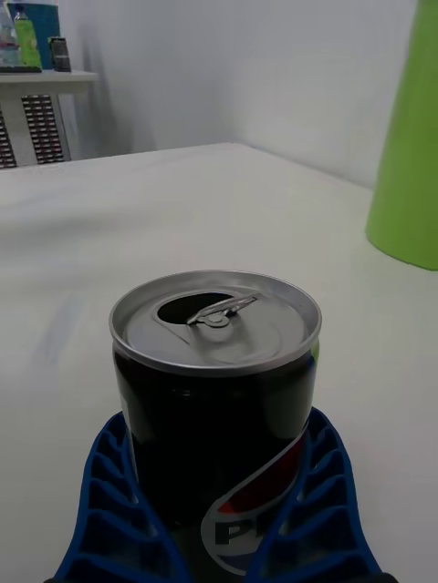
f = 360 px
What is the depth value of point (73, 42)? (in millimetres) 1863 millimetres
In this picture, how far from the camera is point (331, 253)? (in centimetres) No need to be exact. 39 centimetres
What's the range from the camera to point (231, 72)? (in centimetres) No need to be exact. 80 centimetres
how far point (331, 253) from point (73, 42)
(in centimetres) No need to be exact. 214 centimetres
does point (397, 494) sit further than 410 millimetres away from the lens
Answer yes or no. no
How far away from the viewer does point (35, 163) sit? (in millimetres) 1305 millimetres
